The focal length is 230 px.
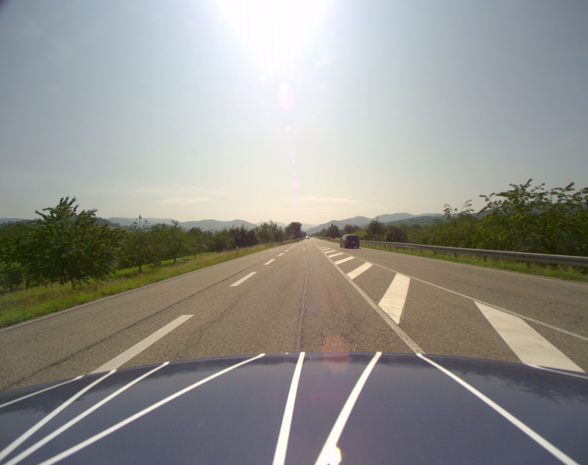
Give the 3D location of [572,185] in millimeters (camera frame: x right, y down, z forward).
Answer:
(16473, -2747, 12786)

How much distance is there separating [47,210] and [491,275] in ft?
96.6

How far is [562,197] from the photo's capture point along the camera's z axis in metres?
13.3

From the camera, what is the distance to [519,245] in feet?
48.4

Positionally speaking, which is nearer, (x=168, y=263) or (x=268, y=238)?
(x=168, y=263)

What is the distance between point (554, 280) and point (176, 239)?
39.6 metres

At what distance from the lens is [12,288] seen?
69.1 feet

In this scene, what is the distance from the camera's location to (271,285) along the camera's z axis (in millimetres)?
8132

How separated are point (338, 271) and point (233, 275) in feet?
16.2

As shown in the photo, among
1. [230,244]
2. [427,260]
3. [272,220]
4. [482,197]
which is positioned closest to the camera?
[427,260]

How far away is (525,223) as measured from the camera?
1405cm

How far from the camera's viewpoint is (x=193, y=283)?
9.50 meters

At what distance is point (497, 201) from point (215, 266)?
22755mm

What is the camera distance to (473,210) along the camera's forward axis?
73.8 ft

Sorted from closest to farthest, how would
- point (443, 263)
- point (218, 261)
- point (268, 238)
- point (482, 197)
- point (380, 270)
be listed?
point (380, 270)
point (443, 263)
point (218, 261)
point (482, 197)
point (268, 238)

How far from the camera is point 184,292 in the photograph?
7798 millimetres

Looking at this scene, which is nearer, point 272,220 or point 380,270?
point 380,270

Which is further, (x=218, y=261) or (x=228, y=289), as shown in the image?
(x=218, y=261)

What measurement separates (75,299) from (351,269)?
10071 mm

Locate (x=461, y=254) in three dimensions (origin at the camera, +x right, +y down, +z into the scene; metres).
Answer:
(8.92, 1.18, 11.61)

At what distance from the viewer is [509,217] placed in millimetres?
14647

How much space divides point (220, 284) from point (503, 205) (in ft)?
74.4

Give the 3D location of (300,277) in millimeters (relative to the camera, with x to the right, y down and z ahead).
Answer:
(279, 1850, 9179)
